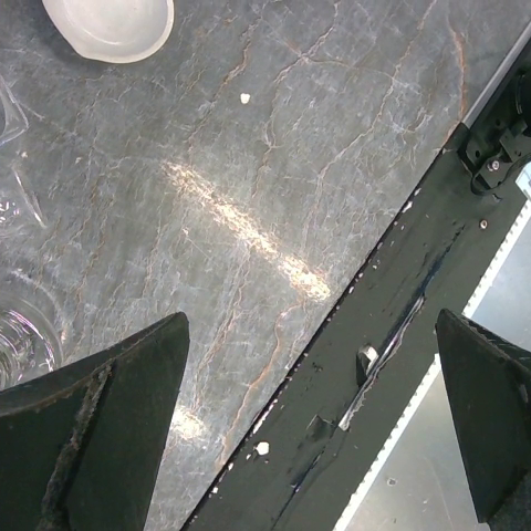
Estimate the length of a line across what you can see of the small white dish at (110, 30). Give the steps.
True size: about 5.6 cm
Edge pixels: (60, 31), (169, 31)
Size in the image = 169 - 60 = 109 px
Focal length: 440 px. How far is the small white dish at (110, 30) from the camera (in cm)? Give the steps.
Depth = focal length * true size / size in the image = 440 * 5.6 / 109 = 22.6 cm
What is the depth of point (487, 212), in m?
0.409
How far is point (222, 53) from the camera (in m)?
0.283
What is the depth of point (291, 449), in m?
0.332
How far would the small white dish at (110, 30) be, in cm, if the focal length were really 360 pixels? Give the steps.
Depth = focal length * true size / size in the image = 360 * 5.6 / 109 = 18.5 cm
